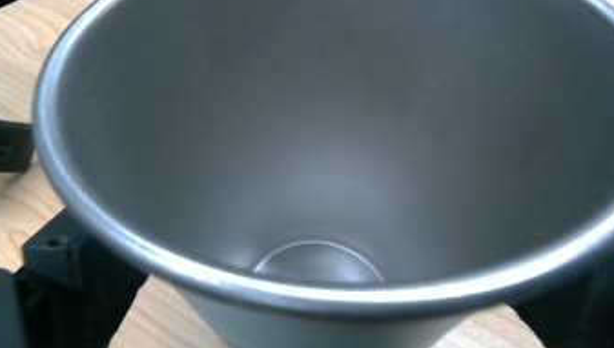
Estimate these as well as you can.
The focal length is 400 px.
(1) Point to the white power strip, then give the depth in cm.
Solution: No white power strip in this image
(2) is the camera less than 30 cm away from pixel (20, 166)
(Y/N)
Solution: Y
